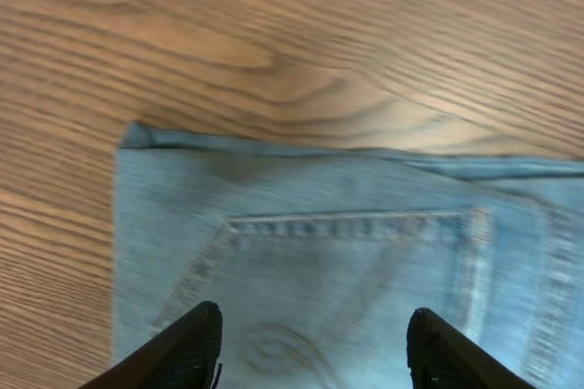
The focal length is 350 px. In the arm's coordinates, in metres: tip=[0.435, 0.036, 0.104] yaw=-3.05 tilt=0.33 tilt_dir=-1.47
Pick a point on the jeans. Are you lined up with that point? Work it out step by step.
Jeans: at (348, 235)
Going straight down, the gripper lands at: (316, 230)
Error right in the image ≈ 0.019 m
Error up in the image ≈ -0.003 m
Image right, in the arm's axes = (cos(yaw), sin(yaw)) = (cos(-3.05), sin(-3.05)) = (-0.996, -0.091)
Image up, in the arm's axes = (-sin(yaw), cos(yaw)) = (0.091, -0.996)
Move = error right × image right + error up × image up = 0.019 × (-0.996, -0.091) + (-0.003) × (0.091, -0.996) = (-0.019, 0.001) m
Target = tip + move = (0.435, 0.036) + (-0.019, 0.001) = (0.416, 0.037) m
Length of the move = √((-0.019)² + 0.001²) = 0.019 m
Lined up (within 0.02 m)? 0.019 < 0.02, so yes
